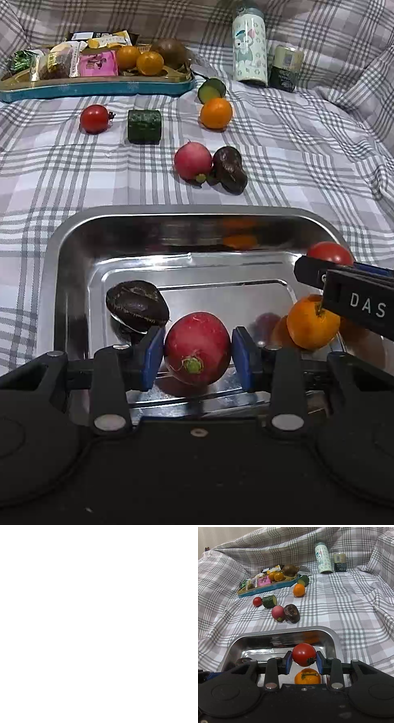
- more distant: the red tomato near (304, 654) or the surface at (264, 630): The surface at (264, 630).
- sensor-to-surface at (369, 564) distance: 0.364 m.
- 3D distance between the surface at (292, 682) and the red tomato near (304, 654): 0.092 m.
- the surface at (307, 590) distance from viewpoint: 0.374 m.
